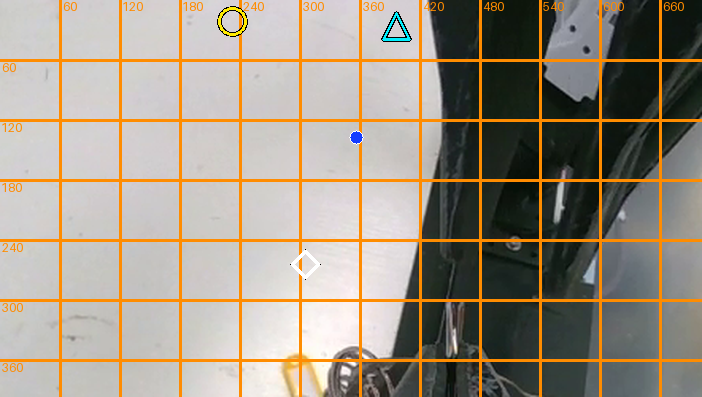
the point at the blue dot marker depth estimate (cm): 65.3
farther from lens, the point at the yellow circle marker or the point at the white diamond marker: point at the yellow circle marker
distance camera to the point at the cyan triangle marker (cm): 72.9
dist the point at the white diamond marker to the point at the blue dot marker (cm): 13.9
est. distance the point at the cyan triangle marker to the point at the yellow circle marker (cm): 16.0
